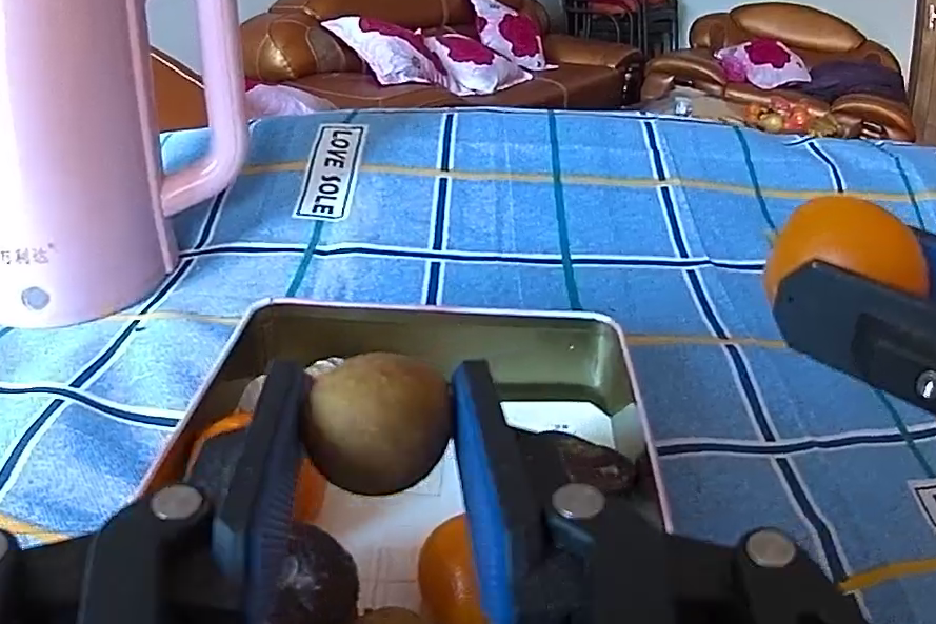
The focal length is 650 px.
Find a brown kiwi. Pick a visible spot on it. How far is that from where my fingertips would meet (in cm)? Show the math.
Where the fingertips would meet: pixel (376, 385), depth ~ 13.1 cm
Brown kiwi: pixel (378, 422), depth ~ 10.4 cm
Forward = object depth - fingertip depth = 10.4 - 13.1 = -2.7 cm
Right of the fingertips ~ 0.0 cm
Down from the fingertips ~ -0.1 cm
Straight-line distance = sqrt(forward**2 + right**2 + down**2) = sqrt((-2.7)**2 + 0.0**2 + (-0.1)**2) = 2.7 cm
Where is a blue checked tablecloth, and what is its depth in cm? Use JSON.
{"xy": [501, 215], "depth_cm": 40.8}
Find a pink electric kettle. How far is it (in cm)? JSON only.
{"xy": [71, 120], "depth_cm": 30.5}
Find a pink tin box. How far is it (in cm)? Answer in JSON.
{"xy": [438, 325], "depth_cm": 25.7}
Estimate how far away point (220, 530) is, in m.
0.075
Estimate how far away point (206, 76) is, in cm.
35.1
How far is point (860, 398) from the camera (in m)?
0.240
